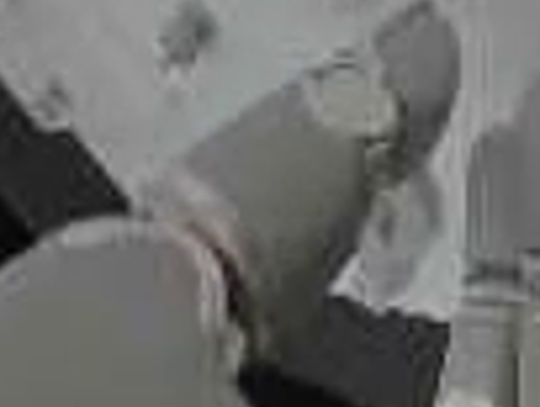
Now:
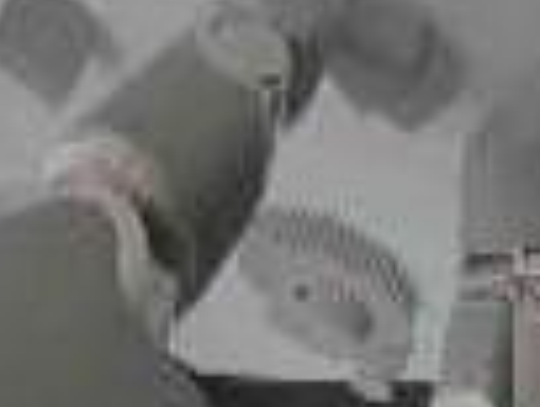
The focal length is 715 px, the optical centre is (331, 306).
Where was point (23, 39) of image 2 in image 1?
out of view
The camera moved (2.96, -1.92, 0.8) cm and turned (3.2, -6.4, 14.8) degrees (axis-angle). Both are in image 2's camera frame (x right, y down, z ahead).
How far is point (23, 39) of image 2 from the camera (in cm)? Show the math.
Same point in image 1: out of view, so can't triangulate
Estimated depth ~ 14.4 cm
